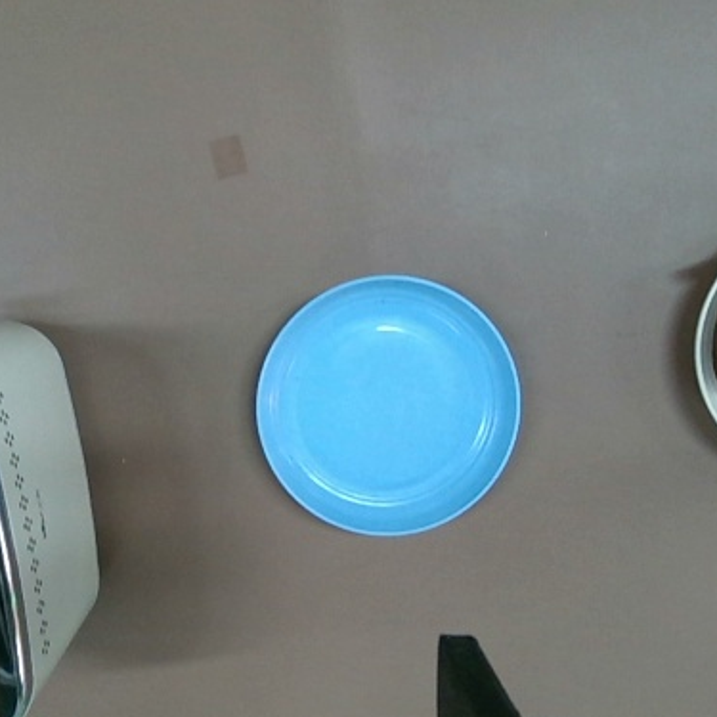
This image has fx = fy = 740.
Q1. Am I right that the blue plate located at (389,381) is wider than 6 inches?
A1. Yes

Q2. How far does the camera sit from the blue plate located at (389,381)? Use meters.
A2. 0.57

